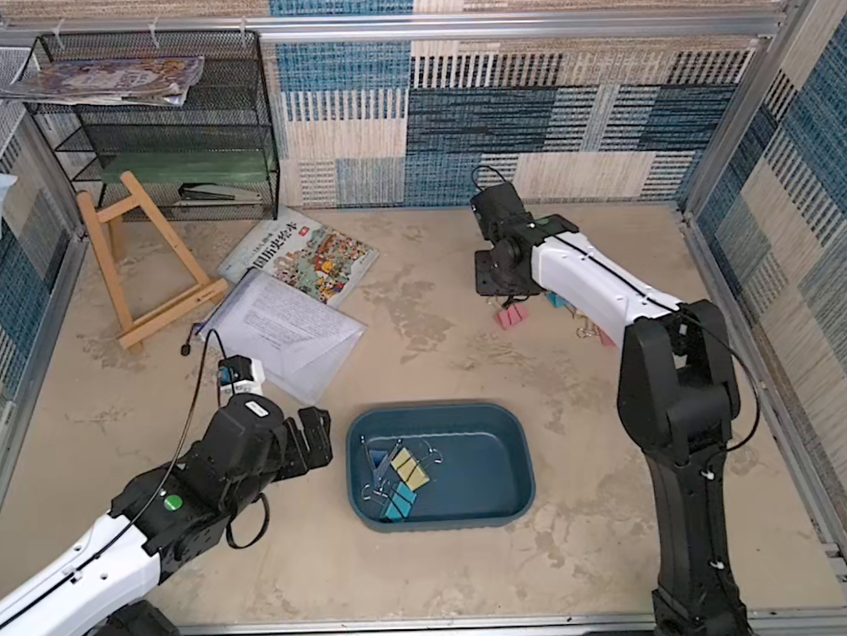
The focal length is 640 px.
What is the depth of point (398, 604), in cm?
80.5
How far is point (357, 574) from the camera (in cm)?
82.7
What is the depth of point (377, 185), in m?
1.227
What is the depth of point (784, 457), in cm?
93.3
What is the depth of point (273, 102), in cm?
107.6
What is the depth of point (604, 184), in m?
1.230
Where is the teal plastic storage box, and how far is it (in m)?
(492, 487), 0.893 m
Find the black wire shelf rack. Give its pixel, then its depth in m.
(207, 157), 1.112 m
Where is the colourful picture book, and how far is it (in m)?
(326, 262), 1.139 m
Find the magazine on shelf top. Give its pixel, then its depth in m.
(151, 81), 0.883 m
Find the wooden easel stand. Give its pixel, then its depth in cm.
(208, 290), 105.0 cm
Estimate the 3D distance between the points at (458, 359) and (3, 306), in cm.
72.6
